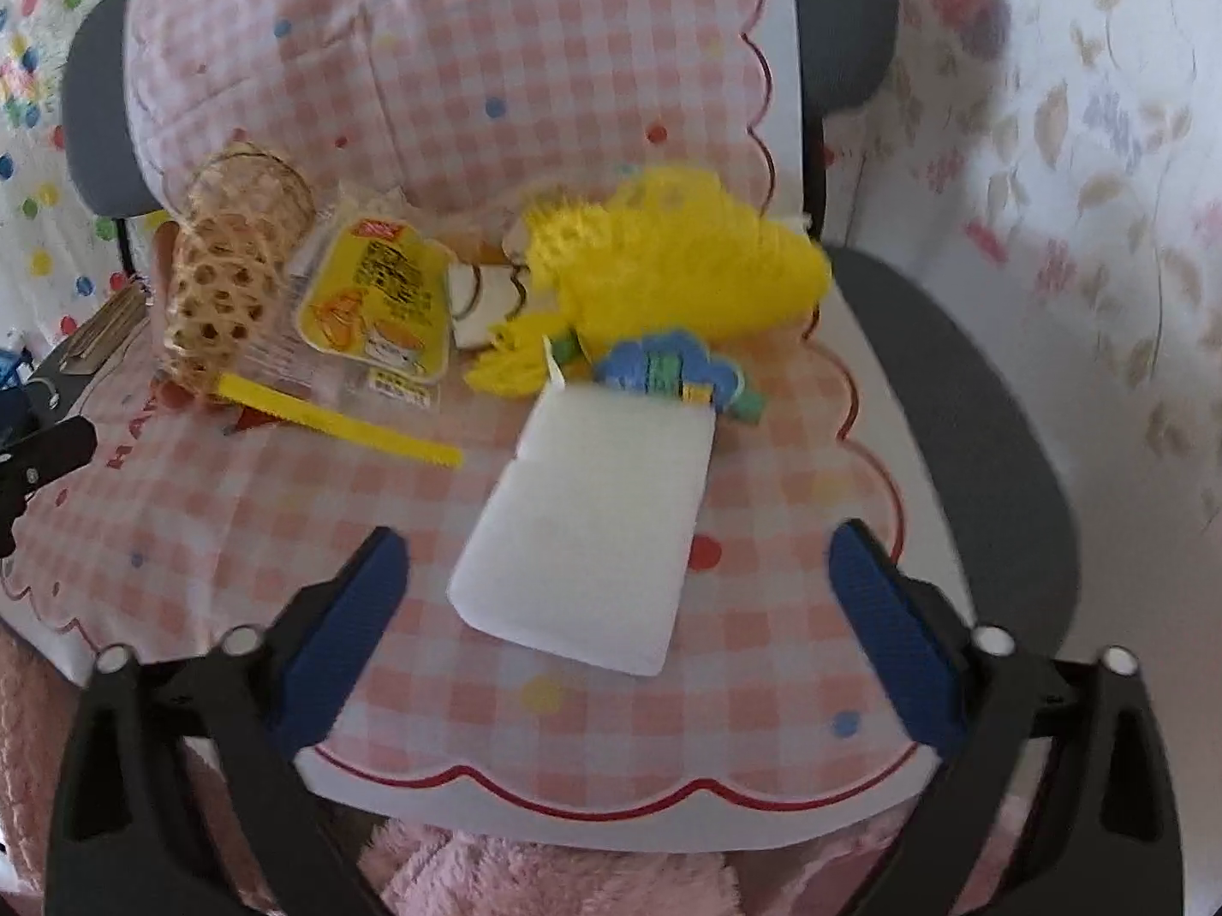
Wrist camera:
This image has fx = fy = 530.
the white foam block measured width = 6.9 cm
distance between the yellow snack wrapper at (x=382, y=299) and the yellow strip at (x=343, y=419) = 8.6 cm
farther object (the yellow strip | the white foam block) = the yellow strip
